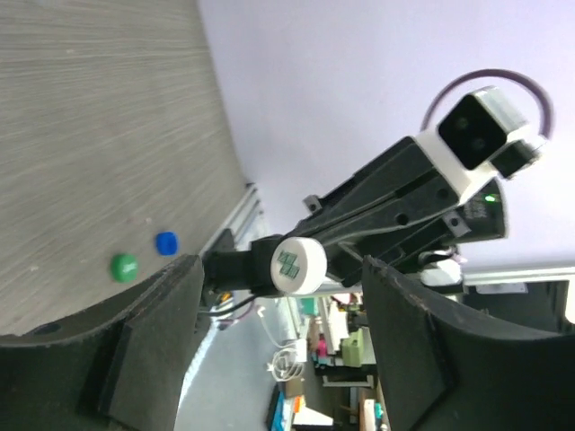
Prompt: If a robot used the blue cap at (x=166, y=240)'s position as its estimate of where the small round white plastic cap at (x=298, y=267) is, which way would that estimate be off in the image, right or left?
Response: left

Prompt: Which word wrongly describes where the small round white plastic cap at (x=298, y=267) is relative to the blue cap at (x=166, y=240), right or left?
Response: left

